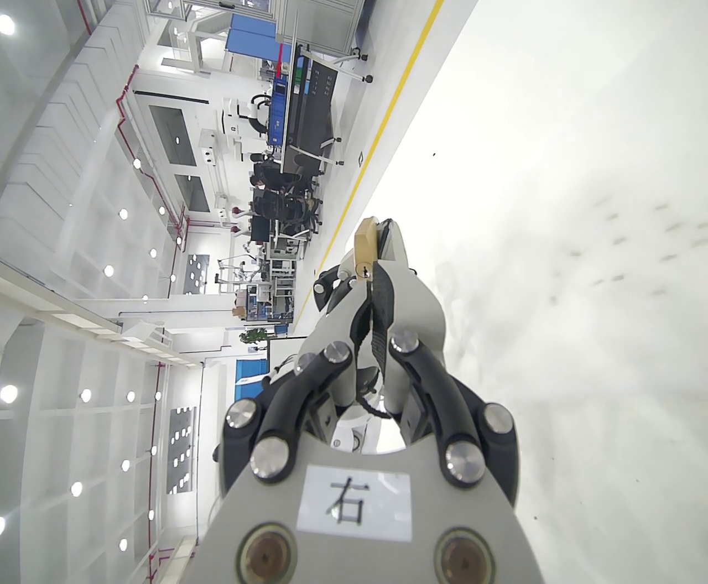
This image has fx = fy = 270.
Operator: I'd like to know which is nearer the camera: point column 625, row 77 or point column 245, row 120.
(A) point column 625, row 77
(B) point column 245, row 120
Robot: (A) point column 625, row 77
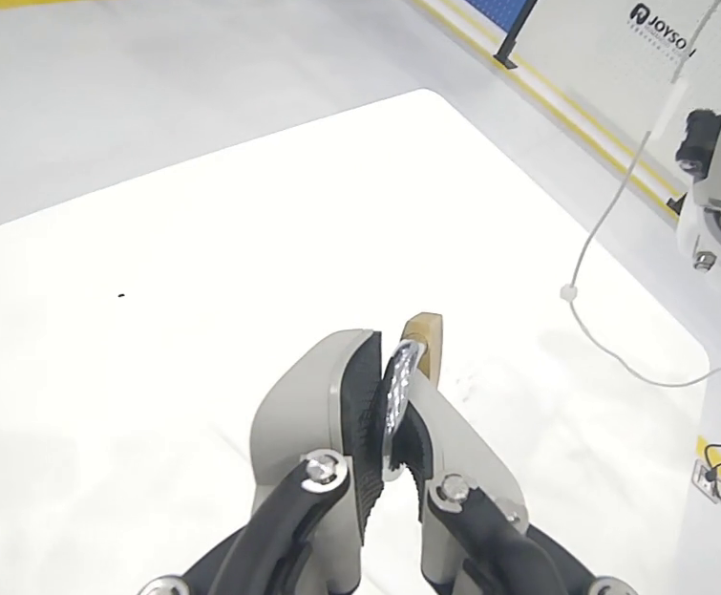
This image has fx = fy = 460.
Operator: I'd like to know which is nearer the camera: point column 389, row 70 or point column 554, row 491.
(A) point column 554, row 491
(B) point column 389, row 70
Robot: (A) point column 554, row 491
